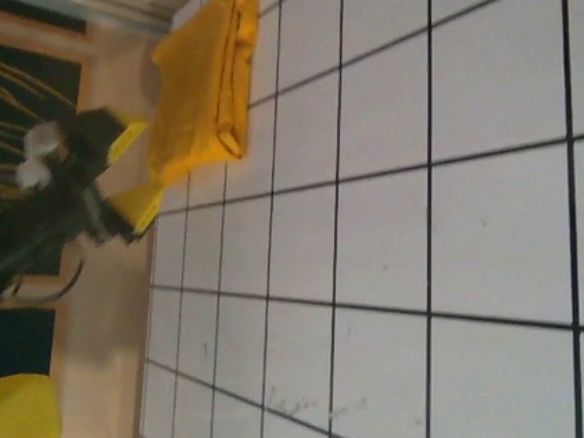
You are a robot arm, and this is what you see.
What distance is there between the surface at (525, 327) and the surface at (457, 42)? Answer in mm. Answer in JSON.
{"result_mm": 189}
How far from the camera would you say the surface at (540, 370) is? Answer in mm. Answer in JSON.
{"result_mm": 293}
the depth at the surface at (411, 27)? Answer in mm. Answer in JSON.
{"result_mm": 396}
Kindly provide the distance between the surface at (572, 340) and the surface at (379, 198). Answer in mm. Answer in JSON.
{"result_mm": 170}
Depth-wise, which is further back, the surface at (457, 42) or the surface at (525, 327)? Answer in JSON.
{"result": "surface at (457, 42)"}
